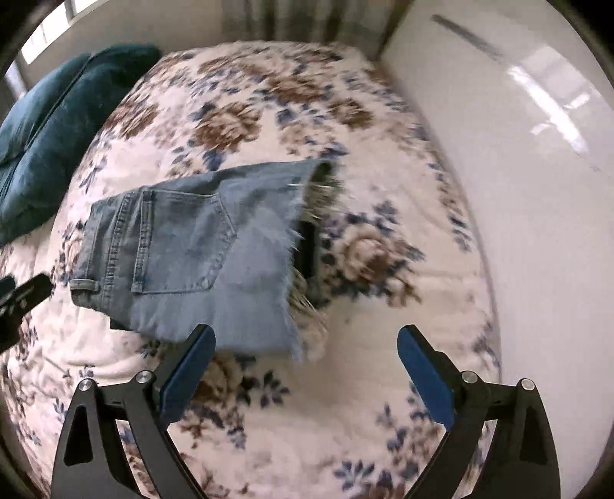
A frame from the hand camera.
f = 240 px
viewer distance to the surface at (x=384, y=66): 0.55 metres
the surface at (x=302, y=136) camera distance: 0.38 metres
3D distance between the surface at (x=369, y=78) and the surface at (x=348, y=68): 0.07 metres
sensor-to-surface at (x=348, y=68) distance: 0.49 metres
farther item, the surface at (x=369, y=78) vs the surface at (x=341, y=235): the surface at (x=369, y=78)
the surface at (x=322, y=397) depth: 0.26 metres
point-to-point distance the surface at (x=483, y=138)–the surface at (x=302, y=136): 0.40 metres
